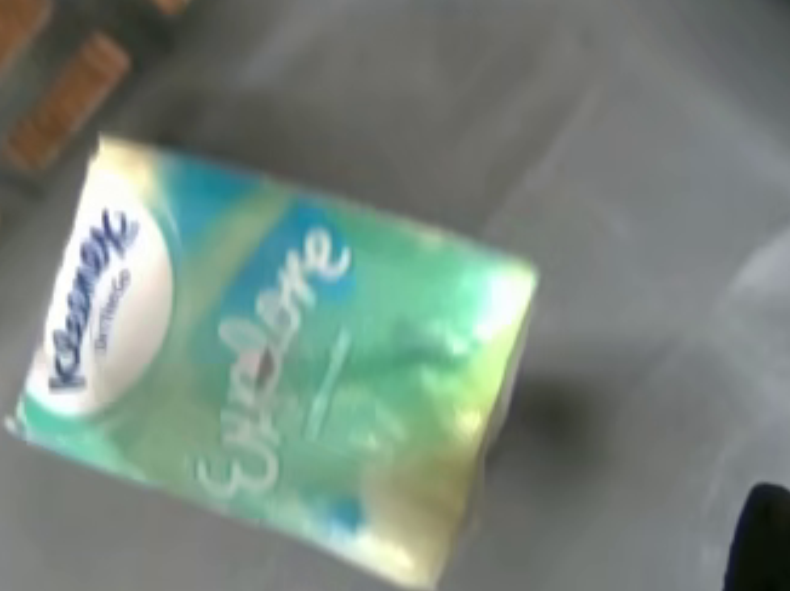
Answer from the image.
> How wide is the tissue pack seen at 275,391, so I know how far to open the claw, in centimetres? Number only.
5.1
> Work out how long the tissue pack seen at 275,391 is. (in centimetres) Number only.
7.1
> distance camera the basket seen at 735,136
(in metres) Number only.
0.130
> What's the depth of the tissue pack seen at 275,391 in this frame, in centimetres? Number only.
11.5
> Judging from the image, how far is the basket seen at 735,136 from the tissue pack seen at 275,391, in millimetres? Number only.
87
